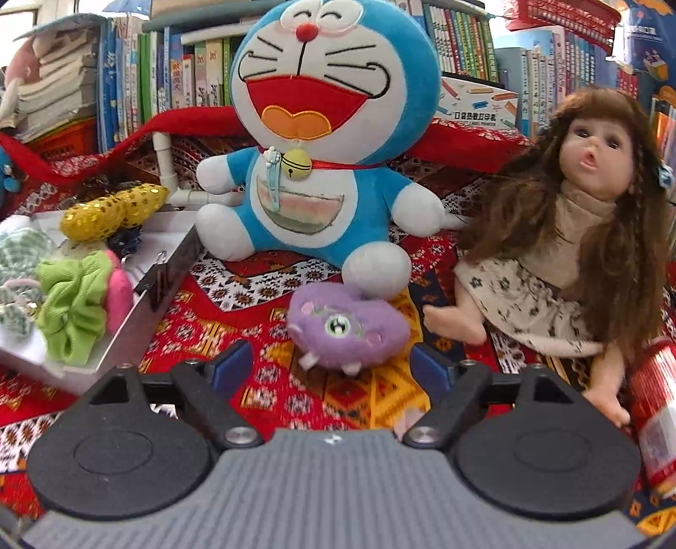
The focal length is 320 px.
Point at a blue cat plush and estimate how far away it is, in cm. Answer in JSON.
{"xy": [334, 84], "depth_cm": 18.0}
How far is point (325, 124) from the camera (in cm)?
19.9
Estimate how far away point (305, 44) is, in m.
0.171
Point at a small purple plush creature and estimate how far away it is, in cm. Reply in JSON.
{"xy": [346, 332], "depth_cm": 18.1}
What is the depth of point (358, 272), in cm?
22.9
